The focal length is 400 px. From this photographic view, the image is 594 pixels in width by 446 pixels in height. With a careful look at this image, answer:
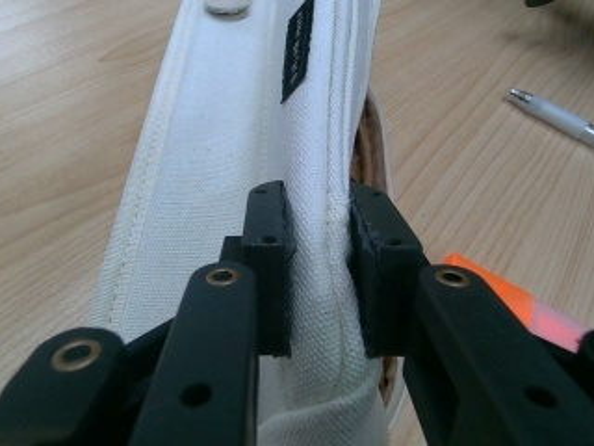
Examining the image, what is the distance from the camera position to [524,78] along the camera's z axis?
292 mm

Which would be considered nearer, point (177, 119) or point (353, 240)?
point (353, 240)

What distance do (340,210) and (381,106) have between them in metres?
0.162

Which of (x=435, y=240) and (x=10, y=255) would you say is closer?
(x=10, y=255)

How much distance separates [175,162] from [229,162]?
0.082ft

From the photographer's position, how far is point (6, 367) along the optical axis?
137 millimetres

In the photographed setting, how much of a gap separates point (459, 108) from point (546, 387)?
0.784 ft

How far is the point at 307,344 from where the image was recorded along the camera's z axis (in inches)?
3.51

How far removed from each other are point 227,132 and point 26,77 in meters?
0.107

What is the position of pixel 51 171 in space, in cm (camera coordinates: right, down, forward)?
(-10.9, -2.3, 17.6)

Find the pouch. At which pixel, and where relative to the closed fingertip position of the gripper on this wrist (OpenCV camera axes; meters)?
(244, 175), offset (-0.032, -0.024, 0.071)

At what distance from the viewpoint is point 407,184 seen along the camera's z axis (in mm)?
217

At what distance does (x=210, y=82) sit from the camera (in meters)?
0.211

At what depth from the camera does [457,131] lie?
9.76 inches

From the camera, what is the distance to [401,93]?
0.834ft

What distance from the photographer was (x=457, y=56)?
0.288 meters

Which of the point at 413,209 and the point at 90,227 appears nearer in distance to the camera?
the point at 90,227

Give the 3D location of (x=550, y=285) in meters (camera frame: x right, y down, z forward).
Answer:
(0.128, 0.031, 0.204)
